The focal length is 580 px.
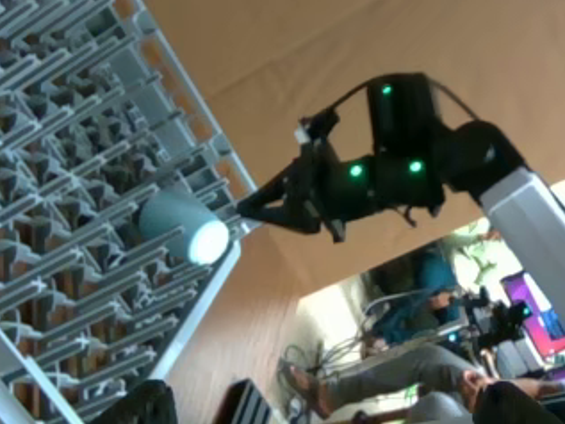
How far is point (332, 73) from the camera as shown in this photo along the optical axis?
3.083ft

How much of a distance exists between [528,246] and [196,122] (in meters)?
0.511

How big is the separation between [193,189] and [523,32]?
0.550 metres

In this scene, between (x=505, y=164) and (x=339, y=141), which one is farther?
(x=339, y=141)

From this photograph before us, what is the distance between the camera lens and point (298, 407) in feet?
8.584

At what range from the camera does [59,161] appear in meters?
0.631

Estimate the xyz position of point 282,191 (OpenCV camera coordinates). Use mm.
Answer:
(1, -21, 600)

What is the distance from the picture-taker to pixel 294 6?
910 mm

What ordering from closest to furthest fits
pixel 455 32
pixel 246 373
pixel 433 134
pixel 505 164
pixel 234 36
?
1. pixel 505 164
2. pixel 433 134
3. pixel 246 373
4. pixel 455 32
5. pixel 234 36

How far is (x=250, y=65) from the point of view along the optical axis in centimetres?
96.1

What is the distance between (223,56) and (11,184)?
49.3 centimetres

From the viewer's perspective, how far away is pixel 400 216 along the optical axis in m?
1.019

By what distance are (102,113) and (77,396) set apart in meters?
0.360

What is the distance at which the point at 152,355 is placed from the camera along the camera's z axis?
0.588 m

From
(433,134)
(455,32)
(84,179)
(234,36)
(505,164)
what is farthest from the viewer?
(234,36)

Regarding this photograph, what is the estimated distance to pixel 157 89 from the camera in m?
0.789

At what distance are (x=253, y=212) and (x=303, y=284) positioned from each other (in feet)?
1.727

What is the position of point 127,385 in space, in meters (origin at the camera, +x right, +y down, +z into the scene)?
(-0.150, 0.169, 0.578)

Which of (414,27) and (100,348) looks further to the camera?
(414,27)

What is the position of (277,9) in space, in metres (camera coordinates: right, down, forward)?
(-0.007, -0.321, 0.918)

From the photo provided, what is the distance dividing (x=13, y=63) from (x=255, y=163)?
473mm

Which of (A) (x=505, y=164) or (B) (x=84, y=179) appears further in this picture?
(B) (x=84, y=179)

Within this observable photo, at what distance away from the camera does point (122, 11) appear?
82.8cm
